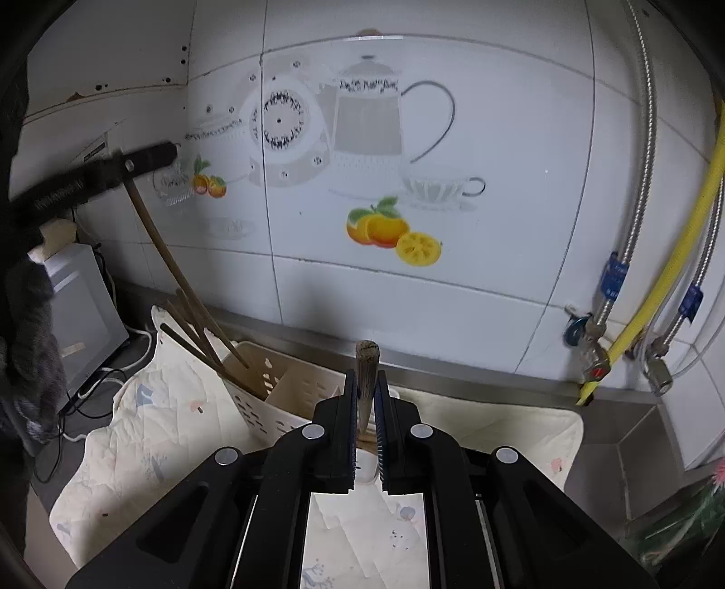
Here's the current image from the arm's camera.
- far object the pale patterned cloth located at x=150, y=449 vs the teapot decal located at x=371, y=131: the pale patterned cloth
- the basket located at x=272, y=408 camera distance: 9.9 in
- proximity winner the surface at x=563, y=264 vs the surface at x=346, y=412: the surface at x=346, y=412
- the surface at x=274, y=159 camera depth: 10.3 in
- distance to the surface at x=317, y=280 minus distance to the surface at x=446, y=140: 5.1 in
- direct distance the teapot decal located at x=371, y=131–the basket located at x=272, y=408: 11.0 in
